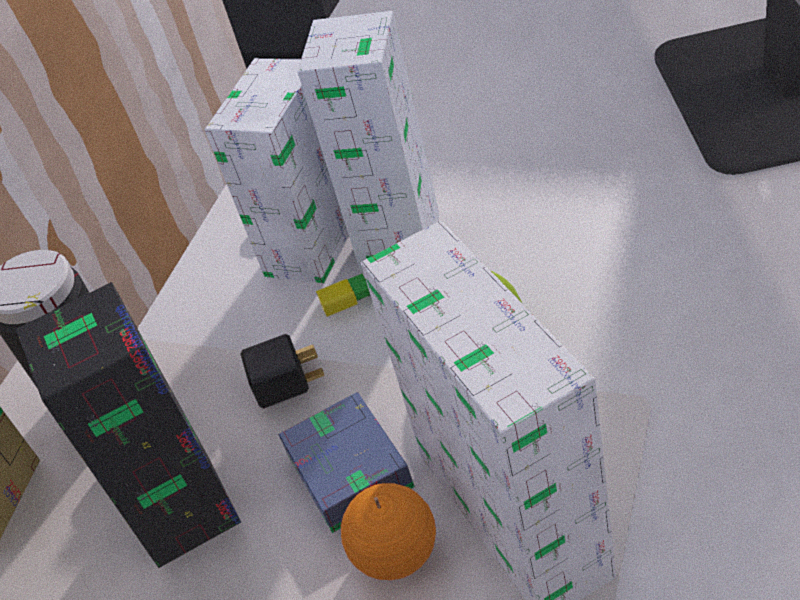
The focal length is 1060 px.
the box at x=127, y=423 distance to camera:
67.8 cm.
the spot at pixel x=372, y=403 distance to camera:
84.3 cm.
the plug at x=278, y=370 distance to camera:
83.9 cm.
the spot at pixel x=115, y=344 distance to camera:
65.6 cm.
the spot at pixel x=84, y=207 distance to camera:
142.8 cm.
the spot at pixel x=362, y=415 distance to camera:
79.9 cm.
